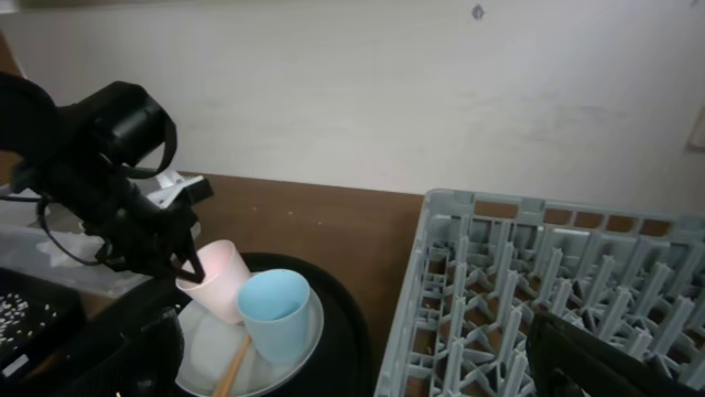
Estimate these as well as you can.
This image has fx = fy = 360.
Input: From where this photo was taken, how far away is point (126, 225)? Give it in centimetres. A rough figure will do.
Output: Around 35 cm.
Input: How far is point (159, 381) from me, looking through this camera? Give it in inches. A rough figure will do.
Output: Looks like 3 in.
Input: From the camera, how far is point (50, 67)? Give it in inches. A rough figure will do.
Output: It's about 33 in away.
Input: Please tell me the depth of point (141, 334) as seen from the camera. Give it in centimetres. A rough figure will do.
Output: About 8 cm from the camera.
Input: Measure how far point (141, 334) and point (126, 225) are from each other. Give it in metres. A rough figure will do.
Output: Approximately 0.32 m.
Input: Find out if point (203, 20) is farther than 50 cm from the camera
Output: Yes.
